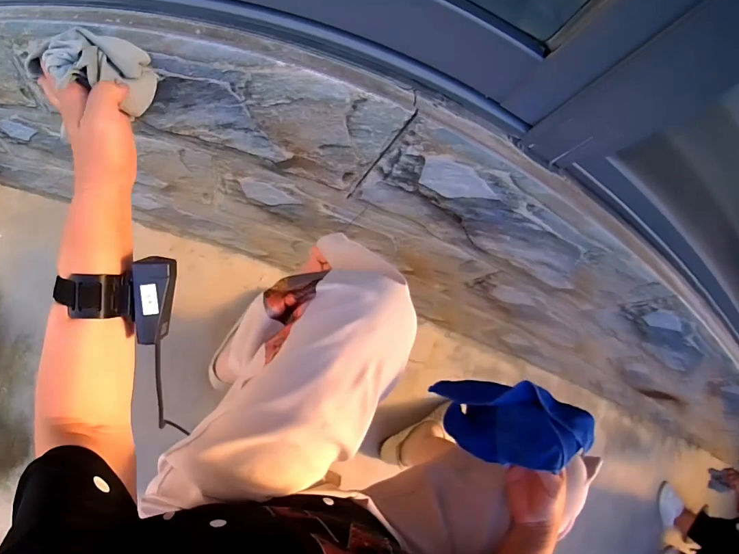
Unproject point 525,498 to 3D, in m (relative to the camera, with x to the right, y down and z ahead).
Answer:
(0.214, 0.256, 0.450)

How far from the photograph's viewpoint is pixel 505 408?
17.31 inches

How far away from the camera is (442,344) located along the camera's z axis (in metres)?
0.965

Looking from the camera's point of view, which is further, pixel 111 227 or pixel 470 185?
pixel 470 185

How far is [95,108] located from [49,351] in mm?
198

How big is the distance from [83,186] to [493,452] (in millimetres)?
481

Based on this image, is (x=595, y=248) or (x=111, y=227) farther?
(x=595, y=248)

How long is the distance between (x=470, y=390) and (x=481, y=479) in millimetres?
160

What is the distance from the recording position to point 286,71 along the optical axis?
302 millimetres

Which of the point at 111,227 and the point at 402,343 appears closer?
the point at 111,227

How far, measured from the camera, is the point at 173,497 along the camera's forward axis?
14.38 inches

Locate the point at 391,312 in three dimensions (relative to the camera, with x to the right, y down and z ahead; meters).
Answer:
(0.023, 0.037, 0.444)

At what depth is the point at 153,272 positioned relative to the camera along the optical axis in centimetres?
29.6

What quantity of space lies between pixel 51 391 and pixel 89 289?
89mm

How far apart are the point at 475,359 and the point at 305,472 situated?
66.6cm

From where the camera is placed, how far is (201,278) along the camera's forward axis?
0.806 meters

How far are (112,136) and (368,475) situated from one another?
0.807 m

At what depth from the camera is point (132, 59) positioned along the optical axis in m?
0.271

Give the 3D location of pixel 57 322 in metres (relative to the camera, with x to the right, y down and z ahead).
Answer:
(-0.238, 0.030, 0.260)

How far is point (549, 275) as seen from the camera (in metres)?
0.528

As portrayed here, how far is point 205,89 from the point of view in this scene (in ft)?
1.103
